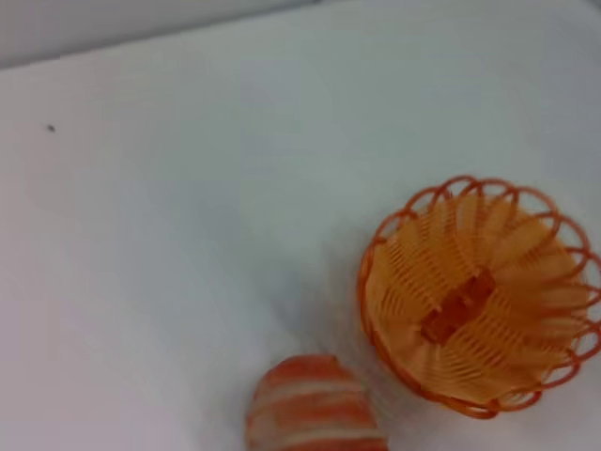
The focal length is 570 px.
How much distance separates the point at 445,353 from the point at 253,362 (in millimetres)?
111

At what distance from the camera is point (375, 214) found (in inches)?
15.19

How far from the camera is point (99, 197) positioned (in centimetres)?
32.7

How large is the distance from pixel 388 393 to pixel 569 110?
367mm

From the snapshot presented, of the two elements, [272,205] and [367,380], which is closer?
[367,380]

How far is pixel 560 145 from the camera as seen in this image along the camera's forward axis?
1.639 ft

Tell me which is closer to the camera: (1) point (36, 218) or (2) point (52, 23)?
(1) point (36, 218)

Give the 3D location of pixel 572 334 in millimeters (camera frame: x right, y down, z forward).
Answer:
(158, 60, 328)

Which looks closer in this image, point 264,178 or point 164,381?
point 164,381

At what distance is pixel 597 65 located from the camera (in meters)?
0.61

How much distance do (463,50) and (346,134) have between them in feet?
0.66

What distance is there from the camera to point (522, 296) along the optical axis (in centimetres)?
36.3

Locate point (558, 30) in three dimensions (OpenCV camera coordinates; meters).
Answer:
(0.290, -0.217, 0.635)

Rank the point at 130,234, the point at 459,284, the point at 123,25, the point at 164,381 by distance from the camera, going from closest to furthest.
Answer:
the point at 164,381, the point at 130,234, the point at 459,284, the point at 123,25

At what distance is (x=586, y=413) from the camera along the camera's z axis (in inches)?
13.40

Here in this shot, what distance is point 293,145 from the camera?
0.40 metres

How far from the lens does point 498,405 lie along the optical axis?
0.928 feet

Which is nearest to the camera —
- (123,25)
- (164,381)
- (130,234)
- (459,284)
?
(164,381)

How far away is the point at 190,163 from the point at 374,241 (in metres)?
0.13

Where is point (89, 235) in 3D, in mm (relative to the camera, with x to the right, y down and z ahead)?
(-111, 4, 312)

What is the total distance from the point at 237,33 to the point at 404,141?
159 mm

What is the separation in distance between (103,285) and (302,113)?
0.662 ft

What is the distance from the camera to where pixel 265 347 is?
0.998 ft
